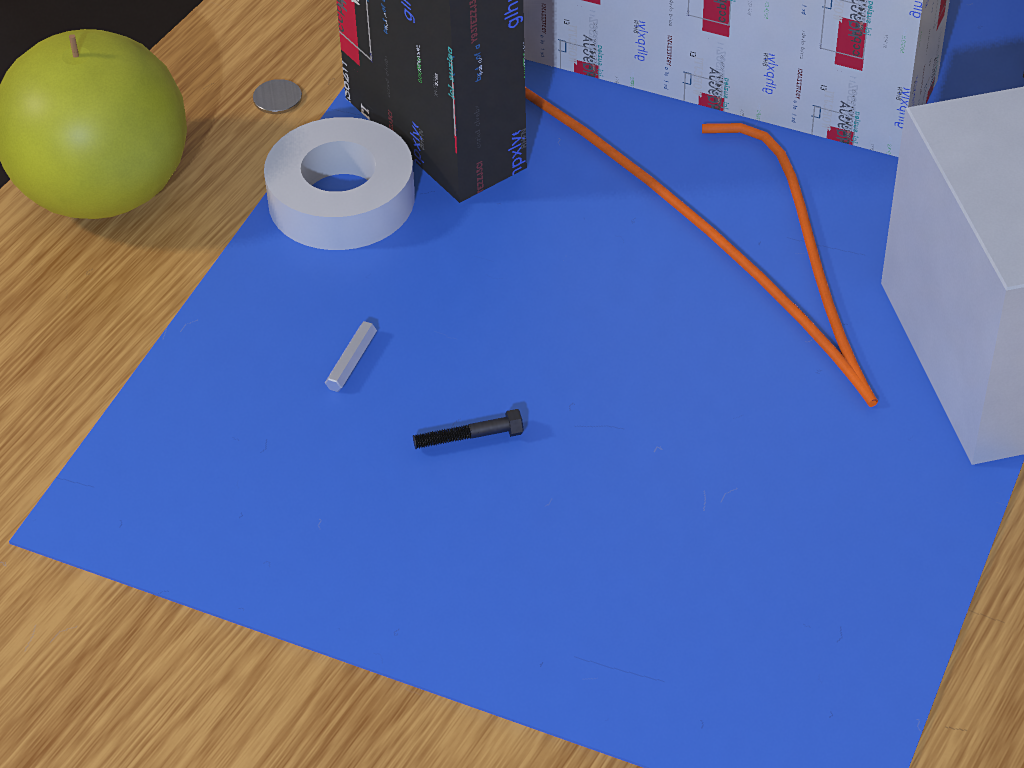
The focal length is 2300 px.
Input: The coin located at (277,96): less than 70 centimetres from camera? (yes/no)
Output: no
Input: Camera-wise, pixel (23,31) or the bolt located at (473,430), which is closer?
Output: The bolt located at (473,430), by the look of it.
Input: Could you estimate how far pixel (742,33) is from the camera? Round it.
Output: That's 99 centimetres.
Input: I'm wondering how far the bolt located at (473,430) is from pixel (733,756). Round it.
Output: Around 17 centimetres.
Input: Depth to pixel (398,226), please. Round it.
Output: I'd say 98 centimetres.
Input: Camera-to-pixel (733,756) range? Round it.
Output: The depth is 80 centimetres.
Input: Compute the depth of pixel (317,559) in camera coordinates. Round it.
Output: The camera is 86 centimetres from pixel (317,559).
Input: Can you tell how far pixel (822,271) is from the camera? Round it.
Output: Maybe 95 centimetres.
